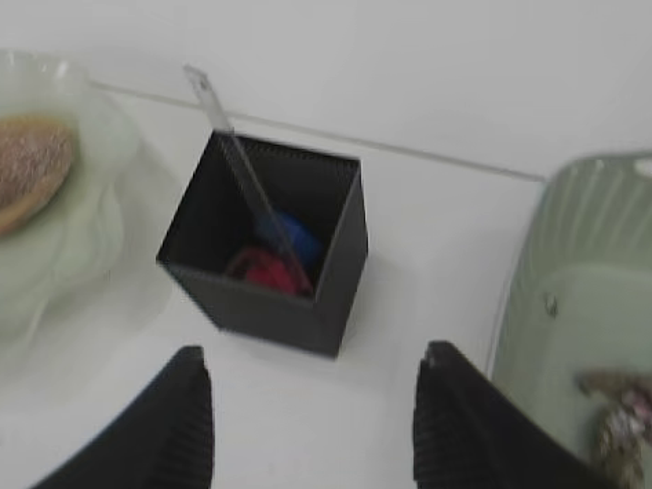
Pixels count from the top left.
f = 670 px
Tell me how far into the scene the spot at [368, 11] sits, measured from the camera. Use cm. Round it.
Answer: 47 centimeters
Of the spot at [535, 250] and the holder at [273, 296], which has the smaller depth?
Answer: the holder at [273, 296]
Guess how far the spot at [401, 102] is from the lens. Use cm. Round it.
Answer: 44 centimeters
